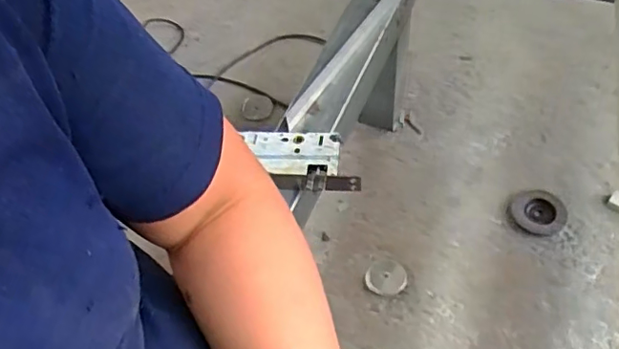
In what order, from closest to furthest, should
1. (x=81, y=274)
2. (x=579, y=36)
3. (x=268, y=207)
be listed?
1. (x=81, y=274)
2. (x=268, y=207)
3. (x=579, y=36)

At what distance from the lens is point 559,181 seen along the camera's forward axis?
108.7 cm

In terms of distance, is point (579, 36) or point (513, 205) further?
point (579, 36)

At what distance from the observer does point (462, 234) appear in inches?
40.83

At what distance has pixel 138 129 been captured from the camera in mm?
291

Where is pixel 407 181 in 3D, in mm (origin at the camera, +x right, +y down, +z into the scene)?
(200, 14, 1130)

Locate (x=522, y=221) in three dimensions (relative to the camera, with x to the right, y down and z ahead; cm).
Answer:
(40.1, 8.8, 104.3)

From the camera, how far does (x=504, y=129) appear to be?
1178mm

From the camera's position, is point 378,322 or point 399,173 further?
point 399,173

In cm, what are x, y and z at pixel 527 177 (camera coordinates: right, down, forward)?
(43.3, 0.6, 109.7)

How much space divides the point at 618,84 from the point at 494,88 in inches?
9.79

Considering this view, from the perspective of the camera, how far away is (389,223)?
3.527ft

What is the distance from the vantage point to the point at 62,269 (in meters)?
0.237

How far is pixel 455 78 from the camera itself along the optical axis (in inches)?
50.14

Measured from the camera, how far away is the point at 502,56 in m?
1.301

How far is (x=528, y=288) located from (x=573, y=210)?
196 millimetres

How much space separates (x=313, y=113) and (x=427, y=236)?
0.377 meters

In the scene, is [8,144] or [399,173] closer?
[8,144]

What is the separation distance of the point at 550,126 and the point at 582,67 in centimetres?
17.9

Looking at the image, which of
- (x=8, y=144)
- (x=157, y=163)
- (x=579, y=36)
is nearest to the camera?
(x=8, y=144)

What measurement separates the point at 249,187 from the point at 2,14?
18.3 centimetres

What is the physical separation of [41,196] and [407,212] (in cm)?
91.1

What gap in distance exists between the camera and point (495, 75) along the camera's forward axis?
1.270 meters
